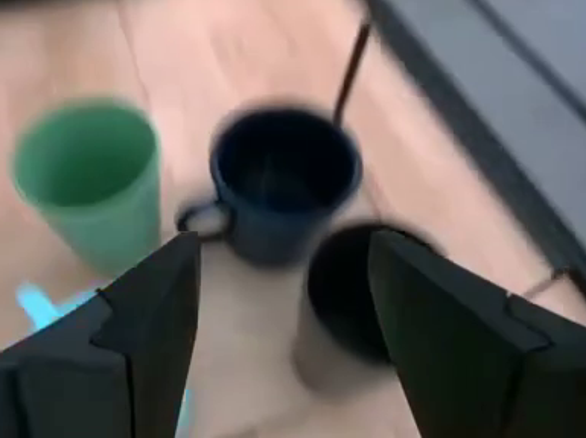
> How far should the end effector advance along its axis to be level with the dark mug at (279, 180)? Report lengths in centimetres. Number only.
28.4
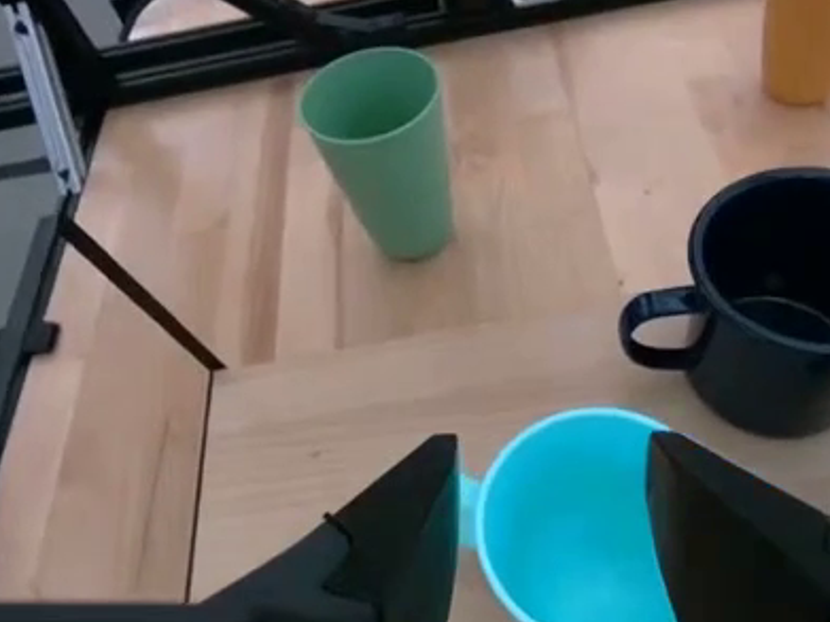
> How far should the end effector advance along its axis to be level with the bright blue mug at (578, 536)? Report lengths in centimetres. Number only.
15.9
